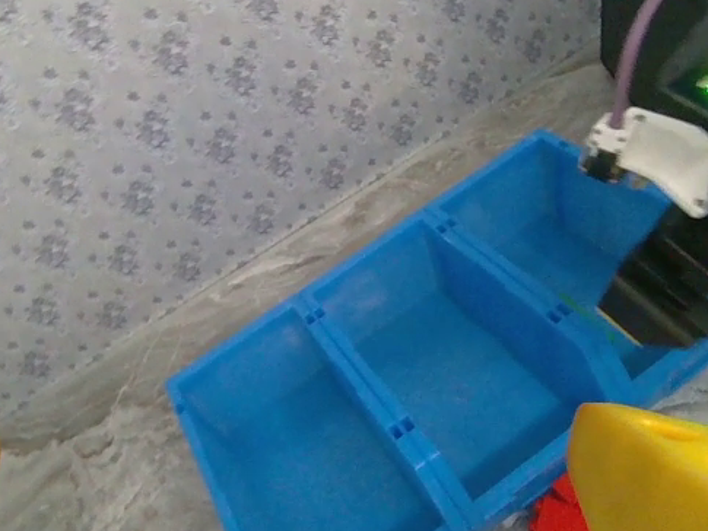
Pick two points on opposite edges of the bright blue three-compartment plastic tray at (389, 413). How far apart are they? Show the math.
Real size ~ 24.8 cm
Opposite edges: (363, 250), (532, 499)
Size in pixels = sqrt((532 - 363)**2 + (499 - 250)**2) = 301 px
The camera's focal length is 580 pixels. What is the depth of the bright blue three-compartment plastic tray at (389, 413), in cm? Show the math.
Depth = focal length * real size / size in pixels = 580 * 24.8 / 301 = 47.8 cm
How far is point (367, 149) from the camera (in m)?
0.78
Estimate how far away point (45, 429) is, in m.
0.70
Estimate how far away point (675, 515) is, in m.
0.07
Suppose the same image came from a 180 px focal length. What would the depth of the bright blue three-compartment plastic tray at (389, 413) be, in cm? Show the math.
Depth = focal length * real size / size in pixels = 180 * 24.8 / 301 = 14.8 cm
